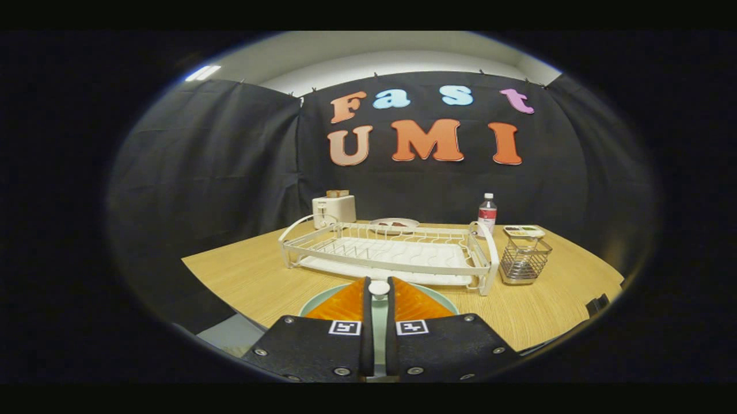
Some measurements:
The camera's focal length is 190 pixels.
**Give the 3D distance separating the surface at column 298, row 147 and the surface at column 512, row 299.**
128.3 centimetres

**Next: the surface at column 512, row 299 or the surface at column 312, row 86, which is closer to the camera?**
the surface at column 512, row 299

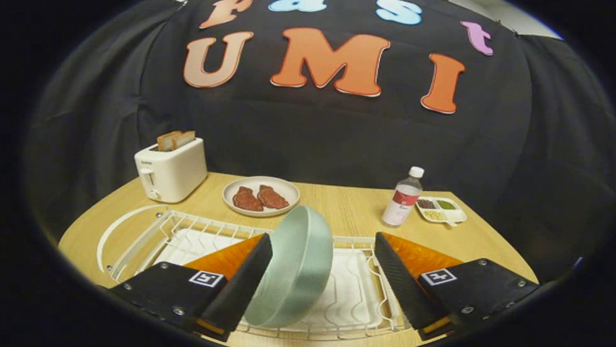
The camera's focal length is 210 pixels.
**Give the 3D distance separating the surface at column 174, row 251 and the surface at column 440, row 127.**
81.6 centimetres

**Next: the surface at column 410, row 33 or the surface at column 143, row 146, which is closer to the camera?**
the surface at column 410, row 33

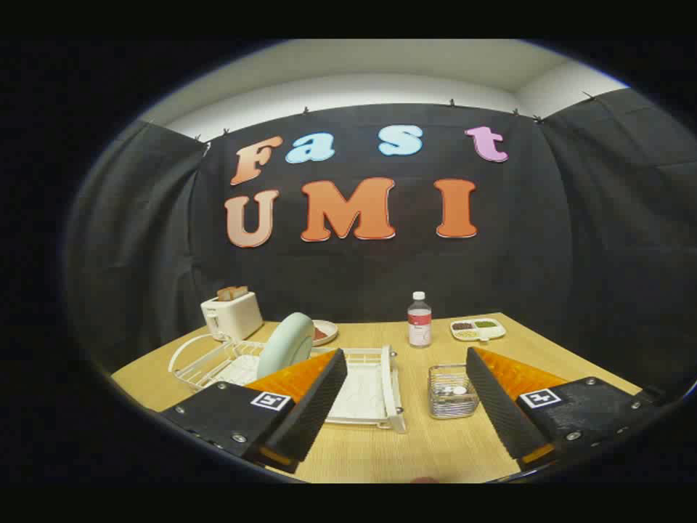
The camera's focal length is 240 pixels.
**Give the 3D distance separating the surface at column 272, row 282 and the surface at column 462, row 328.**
70.1 centimetres

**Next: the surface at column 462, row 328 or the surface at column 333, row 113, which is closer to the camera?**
the surface at column 462, row 328

